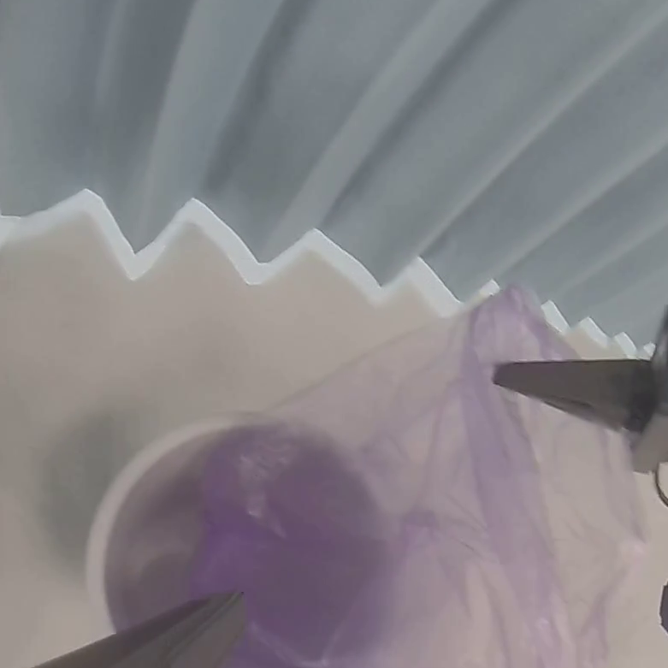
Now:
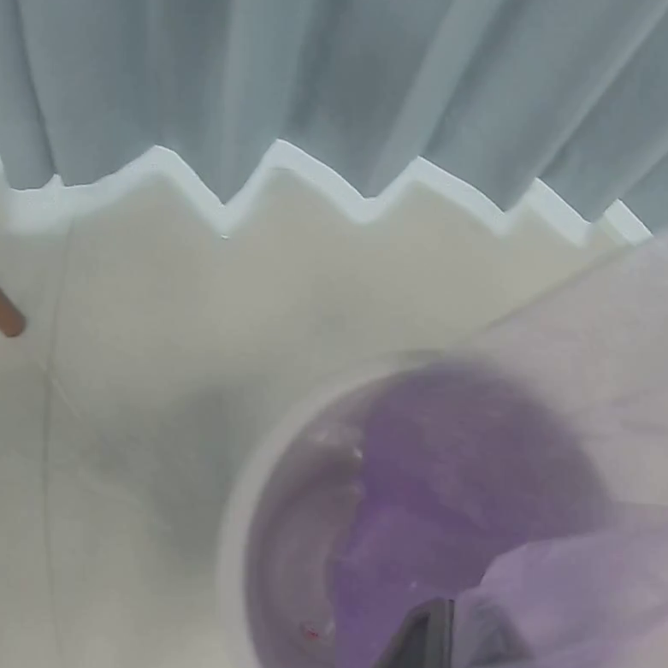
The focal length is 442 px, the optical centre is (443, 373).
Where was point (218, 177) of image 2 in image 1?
[134, 229]
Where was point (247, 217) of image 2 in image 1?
[155, 265]
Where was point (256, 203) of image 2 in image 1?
[165, 253]
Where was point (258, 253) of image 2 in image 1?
[158, 299]
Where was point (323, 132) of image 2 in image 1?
[231, 200]
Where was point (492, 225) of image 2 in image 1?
[369, 296]
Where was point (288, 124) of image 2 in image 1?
[203, 188]
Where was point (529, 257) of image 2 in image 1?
[399, 329]
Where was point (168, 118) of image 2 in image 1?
[100, 172]
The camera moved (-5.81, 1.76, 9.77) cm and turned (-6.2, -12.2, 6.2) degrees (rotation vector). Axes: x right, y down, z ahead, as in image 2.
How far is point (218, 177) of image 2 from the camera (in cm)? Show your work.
Match in image 1: (134, 229)
Lens distortion: too large to triangulate
Depth by eye ≈ 42.7 cm
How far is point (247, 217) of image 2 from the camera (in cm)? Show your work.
Match in image 1: (155, 265)
Lens distortion: too large to triangulate
Depth by eye ≈ 50.0 cm
